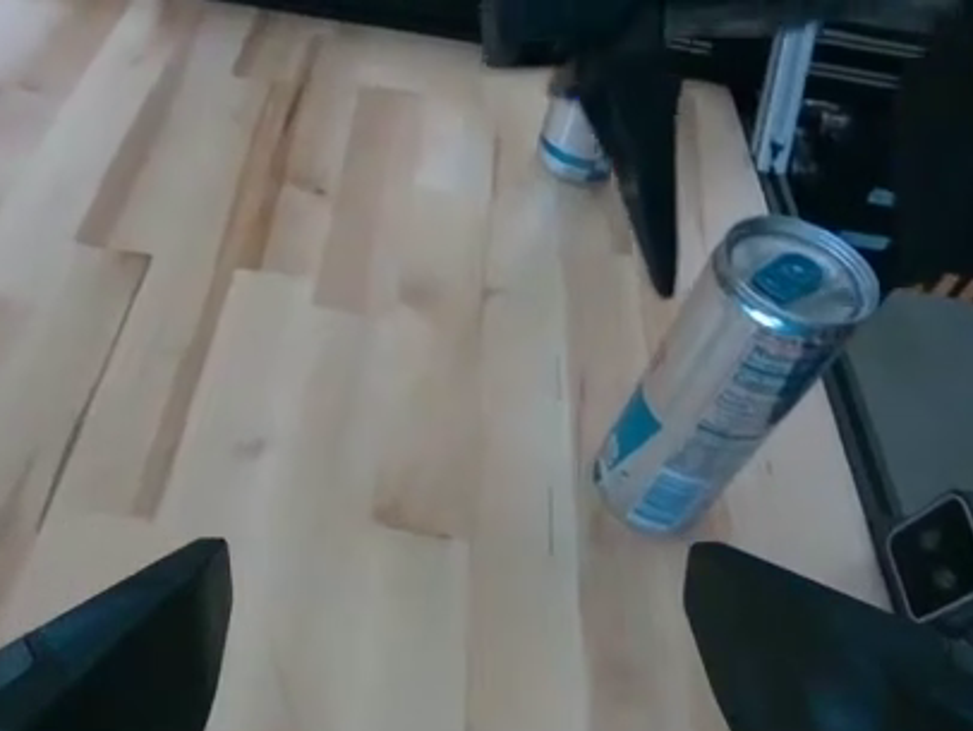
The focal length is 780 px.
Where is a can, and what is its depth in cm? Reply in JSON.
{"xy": [780, 300], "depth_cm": 24.7}
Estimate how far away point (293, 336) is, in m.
0.39
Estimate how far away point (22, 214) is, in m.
0.42
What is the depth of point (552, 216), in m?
0.47
